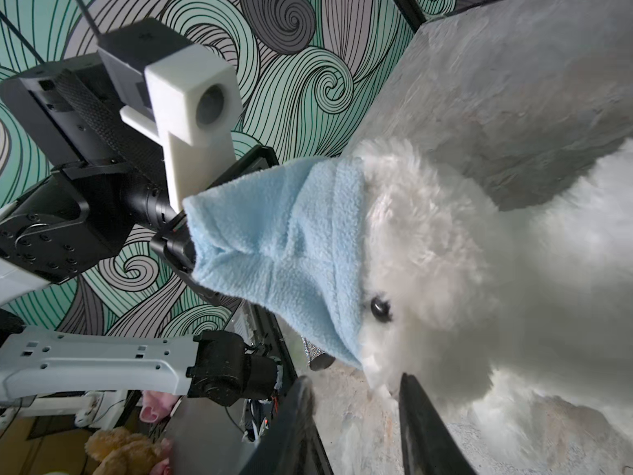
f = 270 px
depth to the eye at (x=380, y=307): 0.11 m.
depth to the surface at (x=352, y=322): 0.12 m.
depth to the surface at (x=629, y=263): 0.08 m.
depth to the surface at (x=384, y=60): 0.69 m.
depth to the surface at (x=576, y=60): 0.29 m.
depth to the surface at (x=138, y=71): 0.12 m.
